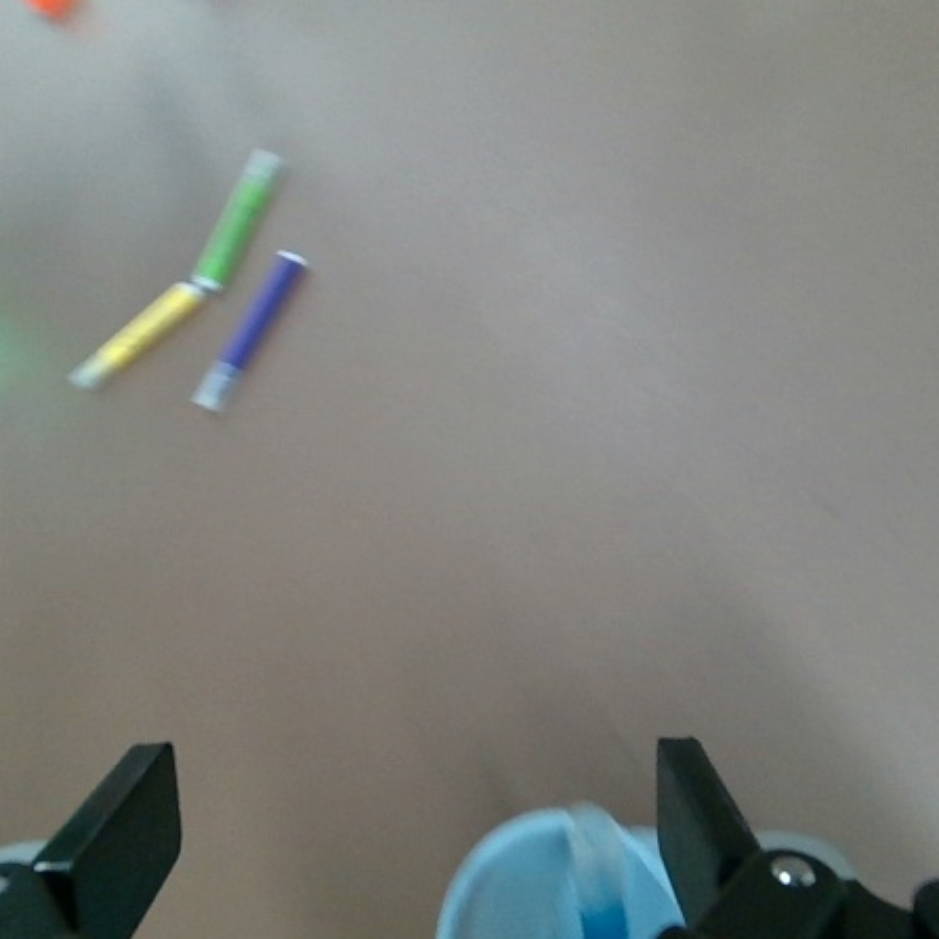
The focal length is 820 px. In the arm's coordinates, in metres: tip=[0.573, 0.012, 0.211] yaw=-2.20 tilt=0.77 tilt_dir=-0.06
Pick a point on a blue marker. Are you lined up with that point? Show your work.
Blue marker: pixel (599, 900)
Where the gripper would land if lowered vertically: (689, 824)
Offset right in the image ≈ -0.014 m
Offset up in the image ≈ -0.027 m
Image right, in the arm's axes = (cos(yaw), sin(yaw)) = (cos(-2.20), sin(-2.20)) = (-0.589, -0.808)
Image up, in the arm's axes = (-sin(yaw), cos(yaw)) = (0.808, -0.589)
Move = offset right × image right + offset up × image up = -0.014 × (-0.589, -0.808) + (-0.027) × (0.808, -0.589) = (-0.014, 0.027) m
New position = tip + move = (0.573, 0.012) + (-0.014, 0.027) = (0.559, 0.039) m
Length of the move = √((-0.014)² + 0.027²) = 0.030 m
Lined up (within 0.02 m)? 0.030 ≥ 0.02, so no
